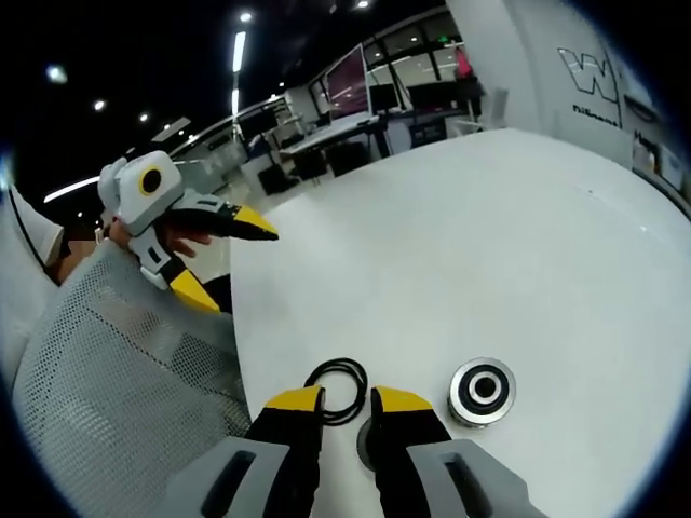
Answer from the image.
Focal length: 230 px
sensor-to-point at [346, 192] distance: 41.9cm
the point at [511, 163] camera range: 35.6cm
farther of the point at [227, 147] and the point at [339, 311]: the point at [227, 147]
the point at [178, 247] distance to camera: 23.6cm
the point at [178, 247] → the point at [511, 163] length: 62.1cm
distance from camera to the point at [392, 337]: 16.7cm
3D dist the point at [227, 147] to the point at [346, 192]: 521.7cm
